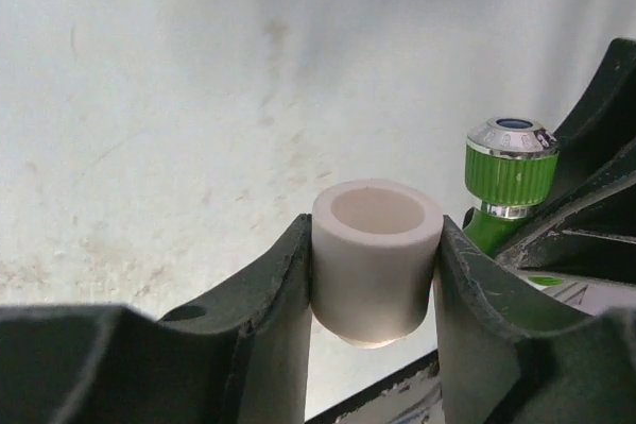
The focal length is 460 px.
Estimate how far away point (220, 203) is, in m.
0.21
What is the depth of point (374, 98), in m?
0.26
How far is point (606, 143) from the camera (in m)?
0.22
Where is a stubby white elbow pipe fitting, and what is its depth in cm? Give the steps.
Location: (375, 217)
Endpoints: (353, 344), (384, 180)
Apparent span = √((384 − 353)² + (344 − 180)²) = 167 px
Actual span ≈ 4.5 cm
Distance = focal length × actual span / apparent span = 460 × 4.5 / 167 = 12.4 cm
